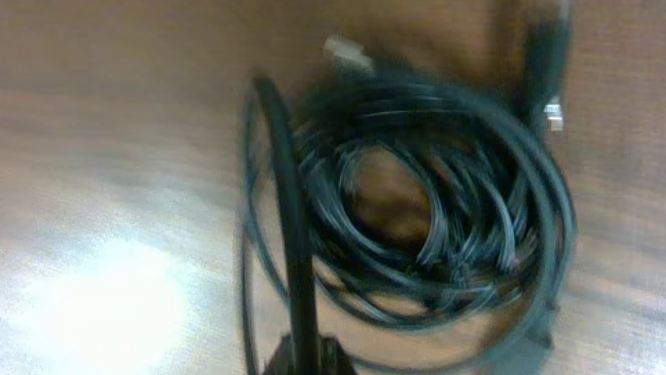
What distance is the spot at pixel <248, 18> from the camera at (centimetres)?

16.9 centimetres

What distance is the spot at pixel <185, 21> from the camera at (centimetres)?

17.8 centimetres

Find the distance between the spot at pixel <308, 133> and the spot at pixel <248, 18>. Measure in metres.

0.051 metres

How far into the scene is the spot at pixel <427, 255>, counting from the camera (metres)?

0.157 metres

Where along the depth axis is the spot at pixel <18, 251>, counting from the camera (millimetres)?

237 millimetres

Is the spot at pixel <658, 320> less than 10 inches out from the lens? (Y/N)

Y

